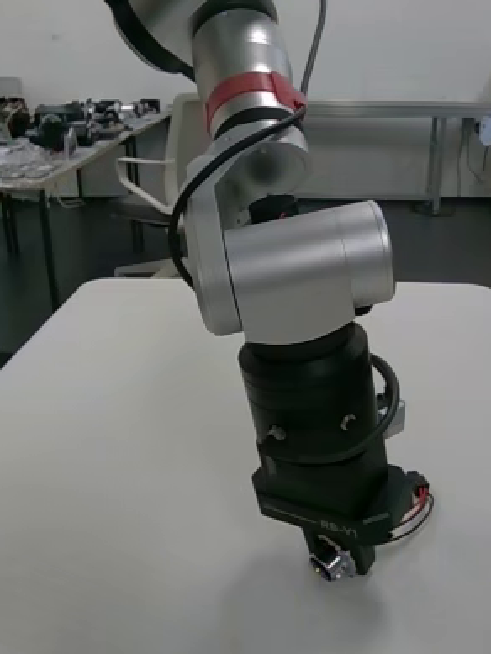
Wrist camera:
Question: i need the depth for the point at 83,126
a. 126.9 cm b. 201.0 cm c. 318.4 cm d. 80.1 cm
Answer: c

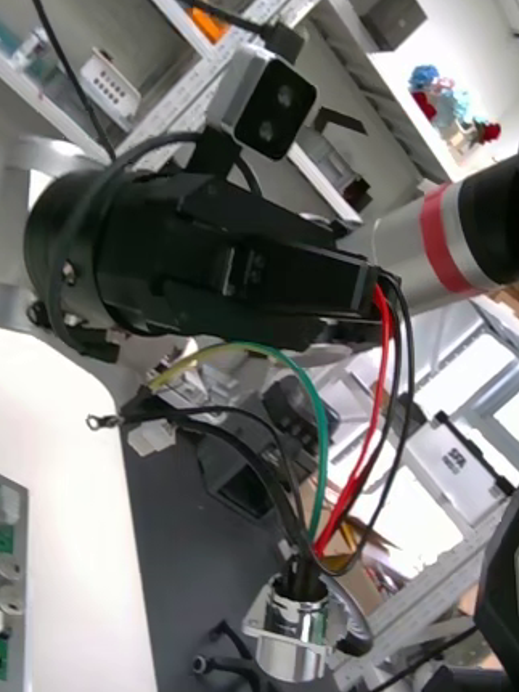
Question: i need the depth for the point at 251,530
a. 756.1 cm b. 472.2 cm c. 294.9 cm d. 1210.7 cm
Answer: c

